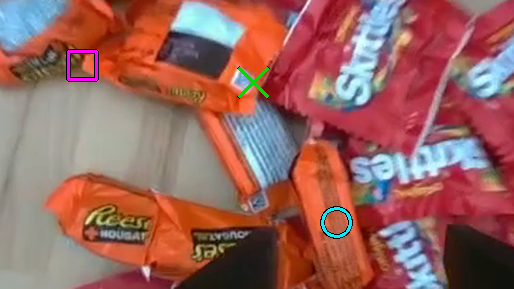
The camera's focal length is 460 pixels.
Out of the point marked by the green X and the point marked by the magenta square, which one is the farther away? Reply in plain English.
That's the point marked by the magenta square.
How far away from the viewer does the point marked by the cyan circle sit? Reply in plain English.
17.6 cm from the camera.
